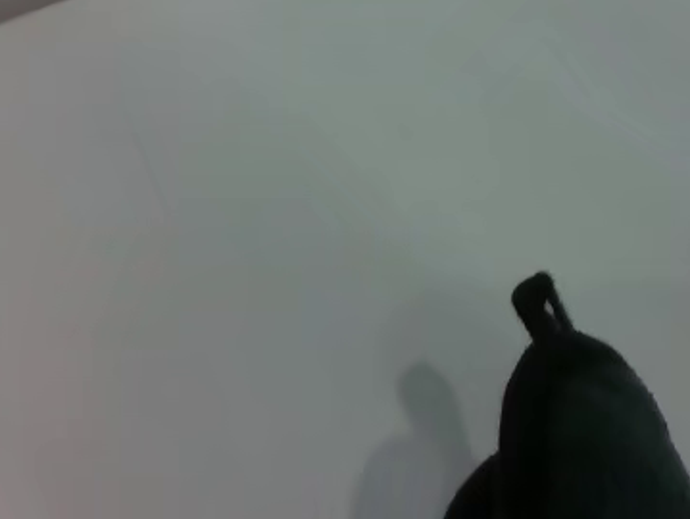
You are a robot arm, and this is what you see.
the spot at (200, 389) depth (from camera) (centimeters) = 28.4
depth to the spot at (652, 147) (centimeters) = 37.0
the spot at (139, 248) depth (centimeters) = 30.6
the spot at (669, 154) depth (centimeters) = 36.9
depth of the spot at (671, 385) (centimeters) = 31.1
